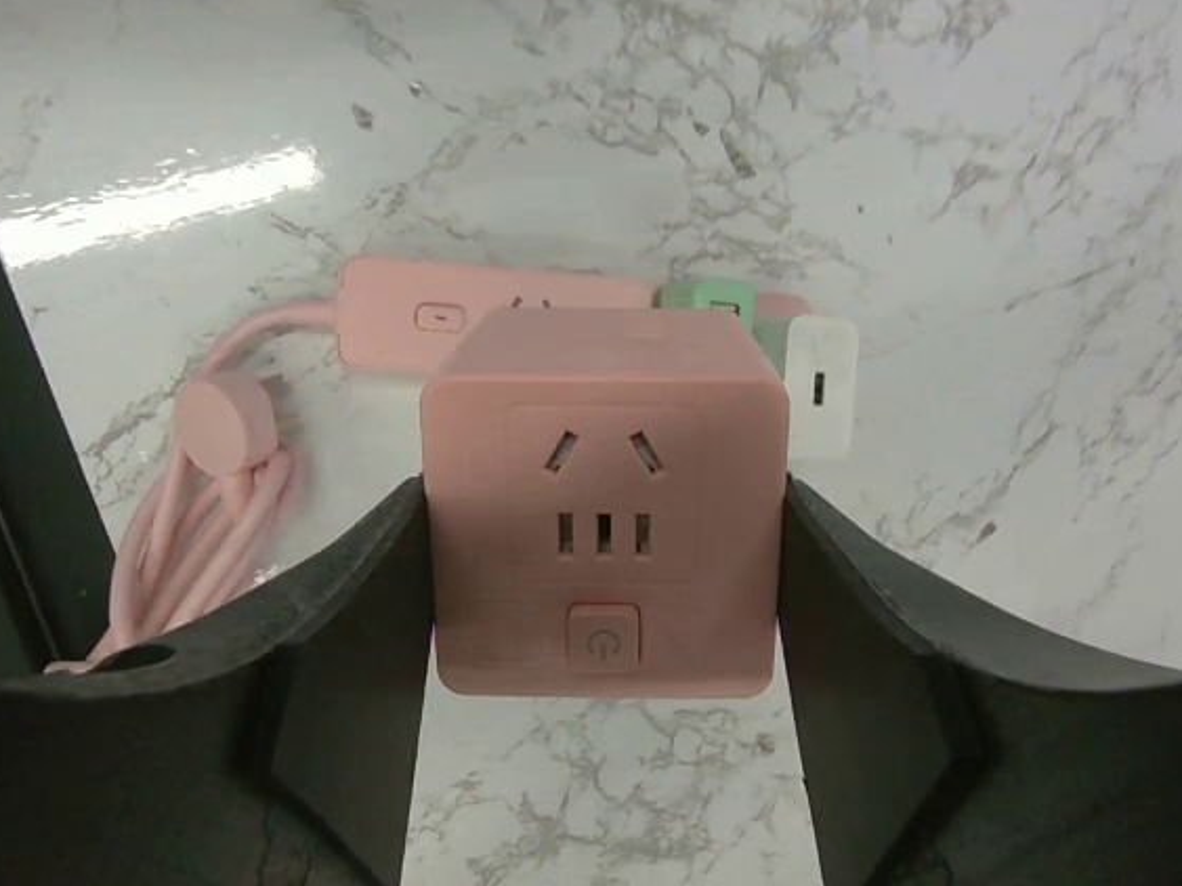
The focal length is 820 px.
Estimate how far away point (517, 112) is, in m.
0.353
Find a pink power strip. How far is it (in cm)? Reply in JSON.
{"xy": [406, 311], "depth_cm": 31.2}
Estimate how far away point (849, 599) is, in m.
0.099
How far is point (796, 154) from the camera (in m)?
0.396
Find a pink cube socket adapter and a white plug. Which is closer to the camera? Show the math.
Pink cube socket adapter: pixel (607, 446), depth ≈ 13.2 cm
White plug: pixel (813, 347), depth ≈ 30.6 cm
Depths: 13.2 < 30.6
Closer: pink cube socket adapter
